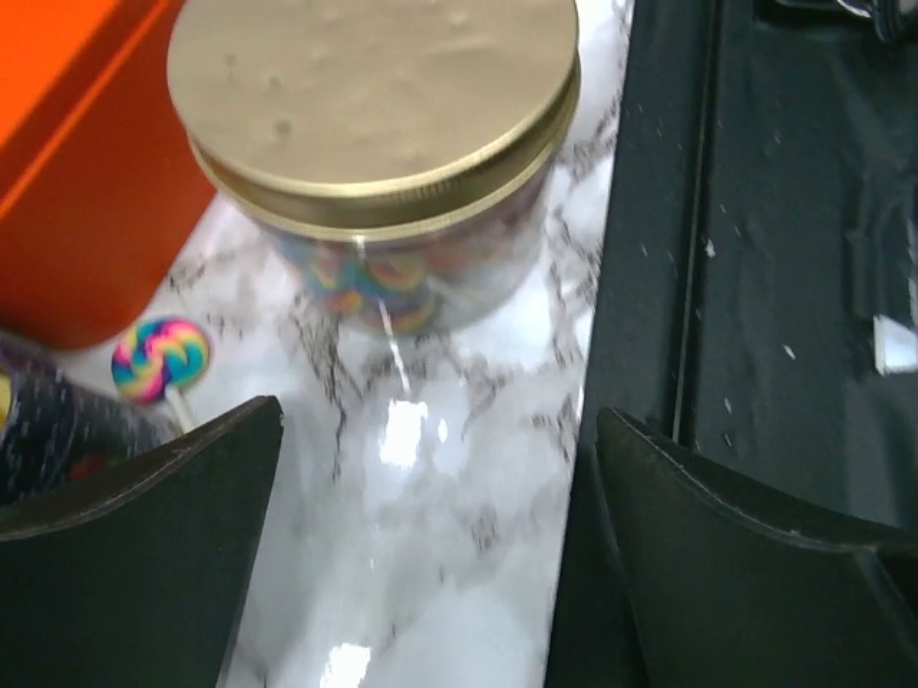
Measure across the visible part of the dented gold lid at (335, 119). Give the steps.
Real size: about 7.4 cm
Edge pixels: (182, 119), (570, 119)
Apparent size = 570 - 182 = 388 px
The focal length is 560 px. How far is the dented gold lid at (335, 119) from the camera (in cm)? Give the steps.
Distance from the camera = focal length * real size / apparent size = 560 * 7.4 / 388 = 10.7 cm
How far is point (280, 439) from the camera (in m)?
0.15
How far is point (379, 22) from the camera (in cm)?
11.0
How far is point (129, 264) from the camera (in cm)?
15.6
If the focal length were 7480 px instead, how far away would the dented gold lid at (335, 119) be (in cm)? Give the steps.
Distance from the camera = focal length * real size / apparent size = 7480 * 7.4 / 388 = 142.7 cm
